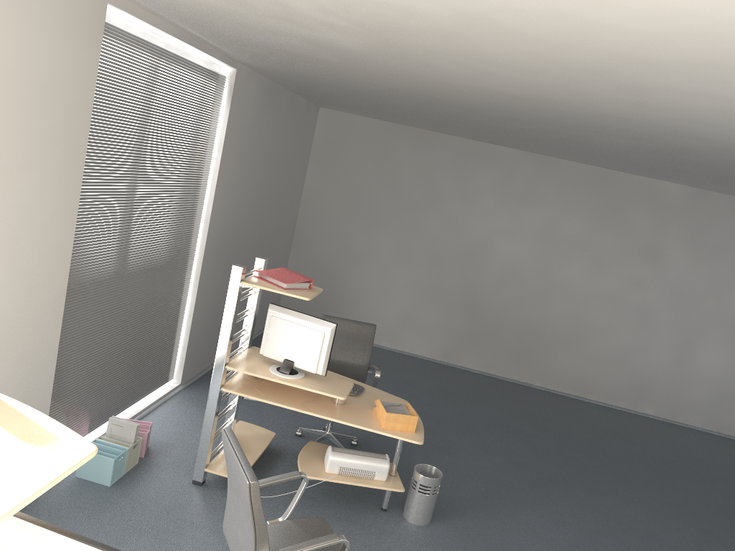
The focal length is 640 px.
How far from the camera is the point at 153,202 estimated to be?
4.69m

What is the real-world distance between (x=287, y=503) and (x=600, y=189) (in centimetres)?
573

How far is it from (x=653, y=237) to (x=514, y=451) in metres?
3.60

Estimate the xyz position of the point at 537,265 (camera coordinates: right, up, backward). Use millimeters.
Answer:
(2227, 127, -8315)

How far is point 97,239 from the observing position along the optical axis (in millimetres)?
4077

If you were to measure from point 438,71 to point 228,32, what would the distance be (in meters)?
1.36

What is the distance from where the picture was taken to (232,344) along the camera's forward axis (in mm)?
7217

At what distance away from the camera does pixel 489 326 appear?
8.51 meters

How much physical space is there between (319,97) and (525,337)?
4.08m

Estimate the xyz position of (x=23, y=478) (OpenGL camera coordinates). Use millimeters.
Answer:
(-826, -486, -1527)

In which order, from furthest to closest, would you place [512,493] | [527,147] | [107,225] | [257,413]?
[527,147] > [257,413] > [512,493] > [107,225]

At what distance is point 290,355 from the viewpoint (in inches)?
171

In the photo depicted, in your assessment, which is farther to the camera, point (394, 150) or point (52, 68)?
point (394, 150)

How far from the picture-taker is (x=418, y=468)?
4629 mm

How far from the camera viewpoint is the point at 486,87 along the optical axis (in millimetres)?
3868

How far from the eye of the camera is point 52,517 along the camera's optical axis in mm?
3718

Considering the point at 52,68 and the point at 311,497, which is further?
the point at 311,497

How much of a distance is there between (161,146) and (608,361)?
20.7ft

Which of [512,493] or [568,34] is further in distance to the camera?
[512,493]

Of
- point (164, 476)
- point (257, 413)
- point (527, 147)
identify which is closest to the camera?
point (164, 476)

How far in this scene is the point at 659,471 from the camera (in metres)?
6.53

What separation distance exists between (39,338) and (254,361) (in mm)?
1372

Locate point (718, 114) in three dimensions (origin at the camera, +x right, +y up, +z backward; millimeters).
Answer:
(1729, 793, -3132)
